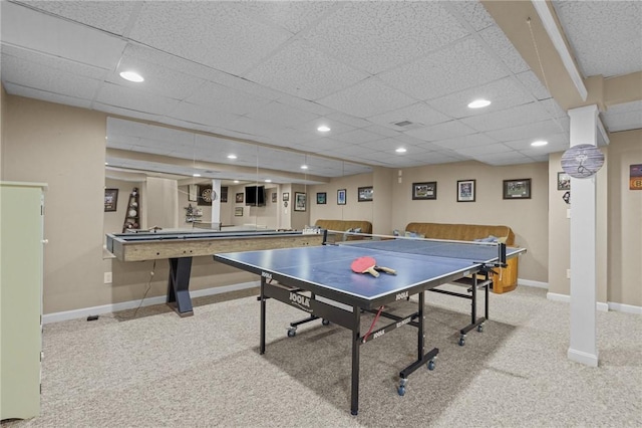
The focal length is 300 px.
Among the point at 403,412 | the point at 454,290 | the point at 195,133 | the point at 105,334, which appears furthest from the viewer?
the point at 454,290

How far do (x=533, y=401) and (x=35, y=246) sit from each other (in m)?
3.29

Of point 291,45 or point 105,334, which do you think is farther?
point 105,334

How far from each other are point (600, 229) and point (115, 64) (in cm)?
596

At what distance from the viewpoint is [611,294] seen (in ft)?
13.8

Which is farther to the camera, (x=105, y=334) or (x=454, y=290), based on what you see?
(x=454, y=290)

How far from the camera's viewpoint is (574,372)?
2.40m

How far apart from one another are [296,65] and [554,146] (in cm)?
428

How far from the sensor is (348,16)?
169cm

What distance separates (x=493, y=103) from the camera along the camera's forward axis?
296 cm

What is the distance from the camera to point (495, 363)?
251 centimetres

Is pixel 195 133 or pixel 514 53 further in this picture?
pixel 195 133

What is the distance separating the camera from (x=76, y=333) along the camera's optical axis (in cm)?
296

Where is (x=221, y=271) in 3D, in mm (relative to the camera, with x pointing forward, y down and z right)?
(4551, 877, -1518)

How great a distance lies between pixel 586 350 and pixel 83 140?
17.7 ft

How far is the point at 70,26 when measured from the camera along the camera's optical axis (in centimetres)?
185

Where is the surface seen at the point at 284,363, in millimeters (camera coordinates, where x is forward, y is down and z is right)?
(2445, 1217, -299)

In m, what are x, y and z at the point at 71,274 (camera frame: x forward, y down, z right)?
(3.32, 0.67, -2.76)

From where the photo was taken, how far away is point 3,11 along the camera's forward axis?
5.62 feet

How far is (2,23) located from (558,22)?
337cm

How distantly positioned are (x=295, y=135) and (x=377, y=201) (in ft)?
11.0

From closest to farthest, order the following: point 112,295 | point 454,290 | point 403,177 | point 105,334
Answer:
point 105,334
point 112,295
point 454,290
point 403,177

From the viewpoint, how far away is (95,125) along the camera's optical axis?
136 inches
